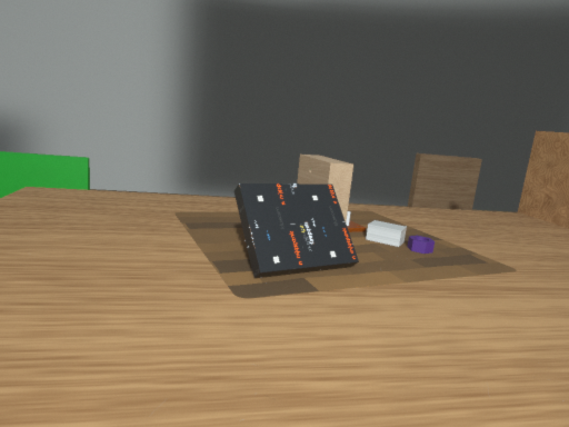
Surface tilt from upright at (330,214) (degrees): 41
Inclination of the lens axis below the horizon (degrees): 13
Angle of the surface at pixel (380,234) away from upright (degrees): 1
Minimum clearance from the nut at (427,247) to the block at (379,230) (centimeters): 1.2
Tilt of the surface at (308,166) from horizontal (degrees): 90
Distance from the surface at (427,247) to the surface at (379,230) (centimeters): 8.8
